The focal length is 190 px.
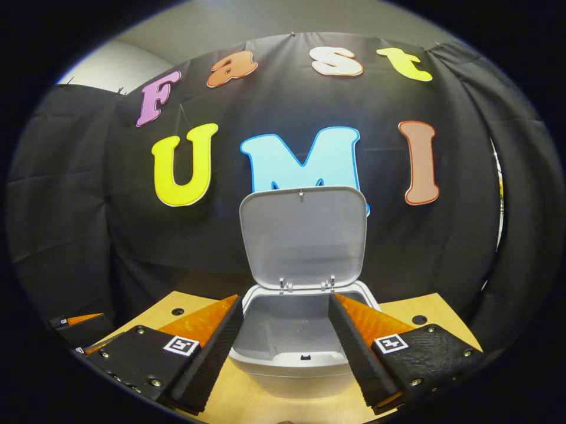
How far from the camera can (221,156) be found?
518 mm

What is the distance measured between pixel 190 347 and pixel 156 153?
72.6 centimetres

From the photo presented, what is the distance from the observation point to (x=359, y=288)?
0.27 m

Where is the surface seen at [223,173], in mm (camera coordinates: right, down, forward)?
(-173, -129, 524)

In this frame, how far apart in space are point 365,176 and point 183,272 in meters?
0.73

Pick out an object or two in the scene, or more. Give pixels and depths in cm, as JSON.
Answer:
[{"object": "pale wooden desktop", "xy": [424, 311], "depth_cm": 42.7}]

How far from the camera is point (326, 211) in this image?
0.26m

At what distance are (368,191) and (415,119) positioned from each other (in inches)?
12.60

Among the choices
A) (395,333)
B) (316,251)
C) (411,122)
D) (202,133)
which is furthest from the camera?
(202,133)

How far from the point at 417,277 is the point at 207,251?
0.73 meters

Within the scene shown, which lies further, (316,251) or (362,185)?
(362,185)

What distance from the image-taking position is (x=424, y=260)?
0.48 metres

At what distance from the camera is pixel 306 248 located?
281mm

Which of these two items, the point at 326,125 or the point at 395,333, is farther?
the point at 326,125

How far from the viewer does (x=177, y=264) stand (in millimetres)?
621

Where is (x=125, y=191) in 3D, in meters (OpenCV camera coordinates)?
(-0.693, -0.111, 0.608)

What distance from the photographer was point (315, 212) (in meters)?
0.26

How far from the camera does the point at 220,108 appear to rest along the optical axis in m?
0.50
